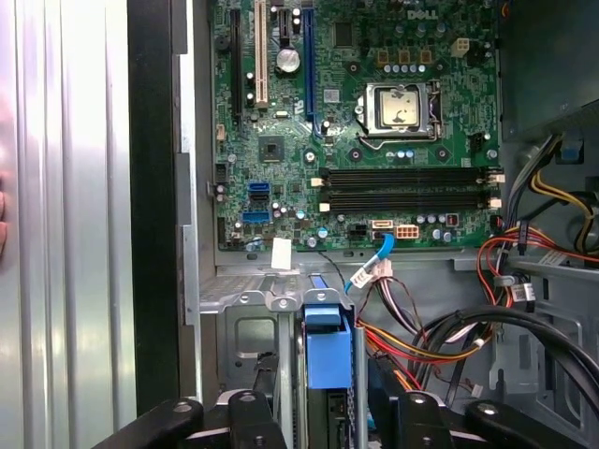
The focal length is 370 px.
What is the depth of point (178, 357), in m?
0.16
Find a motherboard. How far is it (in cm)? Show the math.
Location: (357, 119)
Edges: (215, 126), (498, 122)
Span in the image = √((498 − 215)² + (126 − 122)²) = 283 px
Physical span ≈ 24.6 cm
Depth = focal length × physical span / span in the image = 370 × 24.6 / 283 = 32.2 cm
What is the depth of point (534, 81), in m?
0.29
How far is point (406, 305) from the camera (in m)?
0.33
